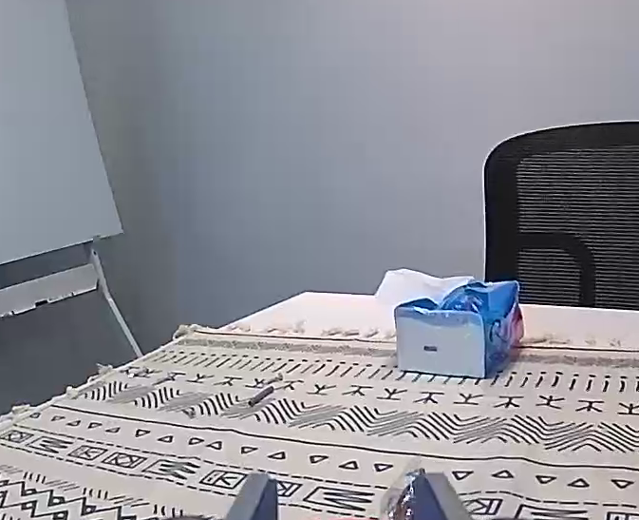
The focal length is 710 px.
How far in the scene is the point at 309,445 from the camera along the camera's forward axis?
610mm

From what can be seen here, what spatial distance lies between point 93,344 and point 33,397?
0.946 ft

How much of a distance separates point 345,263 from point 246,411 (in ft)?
4.547

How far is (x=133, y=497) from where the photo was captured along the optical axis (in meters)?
0.536

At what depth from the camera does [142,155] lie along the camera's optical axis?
2.430 meters

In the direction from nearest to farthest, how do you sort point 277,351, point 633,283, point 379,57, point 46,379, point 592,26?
point 277,351 → point 633,283 → point 592,26 → point 379,57 → point 46,379

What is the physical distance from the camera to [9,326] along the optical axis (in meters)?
2.061

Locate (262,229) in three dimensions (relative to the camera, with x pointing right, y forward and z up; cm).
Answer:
(-17.6, 220.6, 9.5)

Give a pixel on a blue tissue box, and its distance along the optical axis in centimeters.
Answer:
(458,328), 72.9 centimeters

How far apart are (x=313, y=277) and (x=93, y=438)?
1491 millimetres

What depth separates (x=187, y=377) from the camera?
826mm

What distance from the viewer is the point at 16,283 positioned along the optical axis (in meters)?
2.086

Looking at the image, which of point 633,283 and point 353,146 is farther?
point 353,146

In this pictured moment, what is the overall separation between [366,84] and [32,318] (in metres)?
1.248

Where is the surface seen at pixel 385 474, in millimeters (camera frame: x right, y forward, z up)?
(51, 540, -168)

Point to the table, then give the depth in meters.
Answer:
(622, 447), 0.527 meters

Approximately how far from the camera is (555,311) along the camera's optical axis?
957mm

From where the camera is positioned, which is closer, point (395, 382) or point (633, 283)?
point (395, 382)

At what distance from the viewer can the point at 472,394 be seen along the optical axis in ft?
2.249
